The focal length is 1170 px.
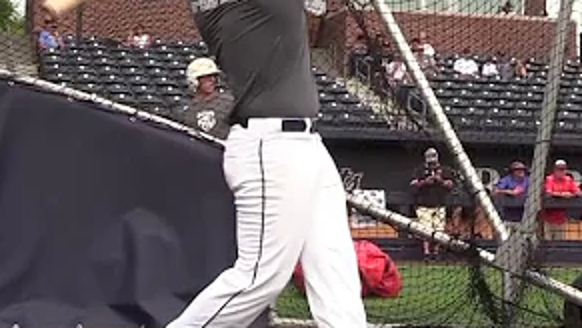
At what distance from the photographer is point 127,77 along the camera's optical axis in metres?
13.5

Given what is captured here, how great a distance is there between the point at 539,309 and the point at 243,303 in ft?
10.9

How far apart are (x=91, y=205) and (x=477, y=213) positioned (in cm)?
246

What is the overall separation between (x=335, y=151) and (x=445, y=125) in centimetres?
870

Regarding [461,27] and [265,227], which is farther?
[461,27]

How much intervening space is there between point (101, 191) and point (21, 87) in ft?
2.70

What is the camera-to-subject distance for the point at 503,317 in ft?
22.9

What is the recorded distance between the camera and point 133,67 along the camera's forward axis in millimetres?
14163

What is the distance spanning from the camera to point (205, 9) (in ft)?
14.9

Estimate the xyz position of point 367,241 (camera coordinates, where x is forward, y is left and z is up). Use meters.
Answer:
(11.83, -0.77, -0.78)

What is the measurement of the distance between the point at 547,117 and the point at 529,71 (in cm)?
657

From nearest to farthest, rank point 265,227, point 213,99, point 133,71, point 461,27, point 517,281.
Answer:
point 265,227, point 517,281, point 213,99, point 133,71, point 461,27

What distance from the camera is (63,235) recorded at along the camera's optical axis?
742 cm

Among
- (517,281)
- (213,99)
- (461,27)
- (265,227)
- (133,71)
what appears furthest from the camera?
(461,27)

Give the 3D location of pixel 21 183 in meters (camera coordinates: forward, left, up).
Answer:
(7.35, 1.69, -0.12)

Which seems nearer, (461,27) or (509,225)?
(509,225)

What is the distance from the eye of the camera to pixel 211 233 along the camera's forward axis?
25.0ft

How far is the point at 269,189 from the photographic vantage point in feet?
14.2

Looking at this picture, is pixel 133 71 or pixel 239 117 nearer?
pixel 239 117

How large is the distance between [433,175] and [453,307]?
404cm

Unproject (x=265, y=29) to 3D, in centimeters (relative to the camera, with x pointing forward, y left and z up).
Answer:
(439, 10, 51)

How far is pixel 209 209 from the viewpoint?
7624 mm

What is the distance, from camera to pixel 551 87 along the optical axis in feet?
23.5
